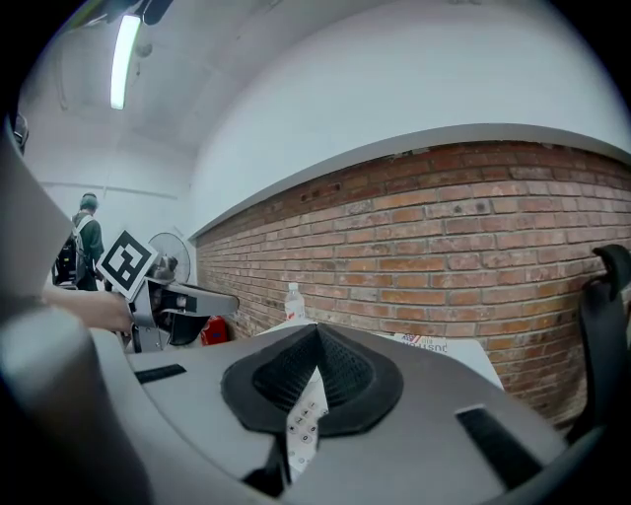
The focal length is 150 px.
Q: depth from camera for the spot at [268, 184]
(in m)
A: roughly 0.695 m
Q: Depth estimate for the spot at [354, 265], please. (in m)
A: roughly 0.595 m
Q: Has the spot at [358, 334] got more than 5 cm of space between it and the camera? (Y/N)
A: Y
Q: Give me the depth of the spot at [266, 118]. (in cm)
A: roughly 72.6 cm
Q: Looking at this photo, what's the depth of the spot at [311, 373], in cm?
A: roughly 9.4 cm
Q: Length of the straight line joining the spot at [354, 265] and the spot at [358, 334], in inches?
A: roughly 20.5 in
